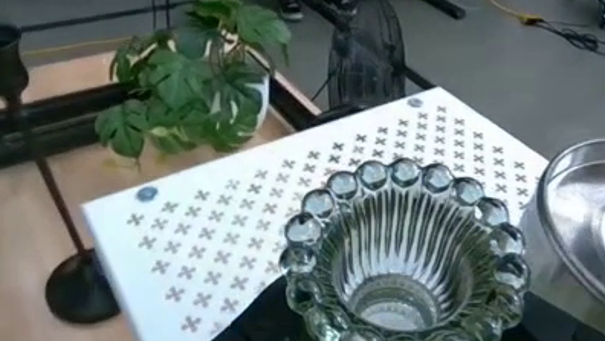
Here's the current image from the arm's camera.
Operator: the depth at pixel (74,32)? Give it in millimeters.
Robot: 2497 mm
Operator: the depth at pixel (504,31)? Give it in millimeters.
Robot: 2698 mm
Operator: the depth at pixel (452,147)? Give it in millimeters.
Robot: 276 mm
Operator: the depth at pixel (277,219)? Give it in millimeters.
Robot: 230 mm
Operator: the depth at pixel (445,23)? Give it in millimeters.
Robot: 2767 mm
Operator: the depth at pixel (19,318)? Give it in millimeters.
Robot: 366 mm
